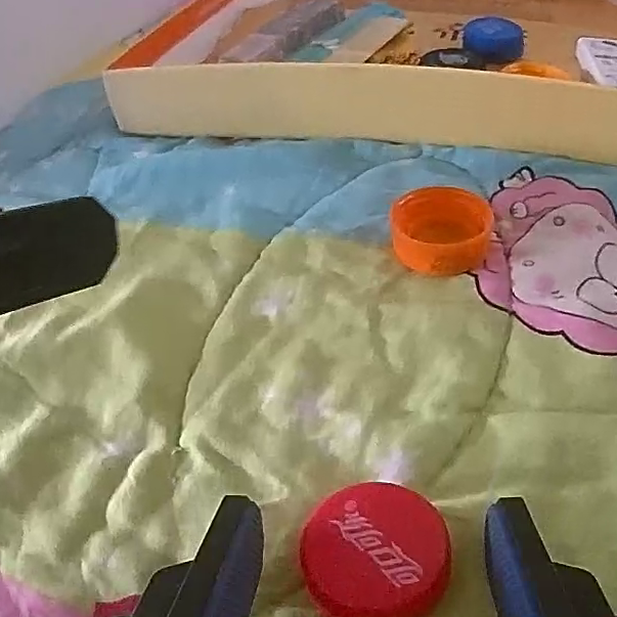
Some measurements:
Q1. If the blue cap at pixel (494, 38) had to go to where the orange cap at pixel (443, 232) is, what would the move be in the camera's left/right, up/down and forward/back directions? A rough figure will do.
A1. left 34 millimetres; down 109 millimetres; back 74 millimetres

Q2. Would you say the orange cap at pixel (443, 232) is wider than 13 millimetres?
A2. yes

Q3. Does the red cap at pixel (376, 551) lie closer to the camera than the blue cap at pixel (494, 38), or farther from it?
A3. closer

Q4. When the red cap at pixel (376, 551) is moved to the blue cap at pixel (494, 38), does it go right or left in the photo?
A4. right

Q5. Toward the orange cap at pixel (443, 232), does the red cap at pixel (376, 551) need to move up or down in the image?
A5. up

